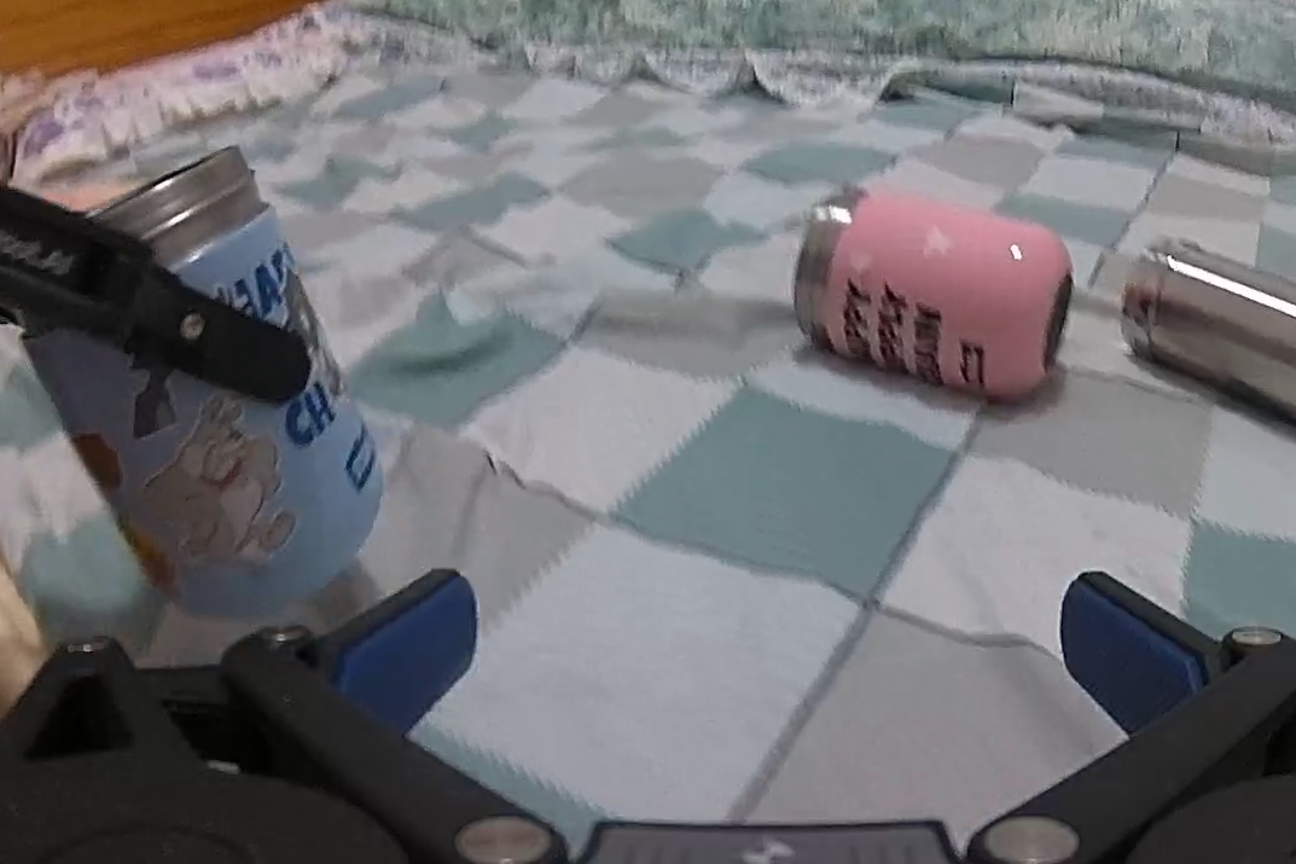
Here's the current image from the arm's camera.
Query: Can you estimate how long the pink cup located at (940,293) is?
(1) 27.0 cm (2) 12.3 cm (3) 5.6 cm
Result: 2
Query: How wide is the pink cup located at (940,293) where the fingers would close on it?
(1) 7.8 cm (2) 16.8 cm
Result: 1
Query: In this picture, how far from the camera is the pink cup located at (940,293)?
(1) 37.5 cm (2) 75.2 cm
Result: 1
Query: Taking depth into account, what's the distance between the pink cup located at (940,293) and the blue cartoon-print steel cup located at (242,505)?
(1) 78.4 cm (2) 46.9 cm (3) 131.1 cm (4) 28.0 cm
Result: 4
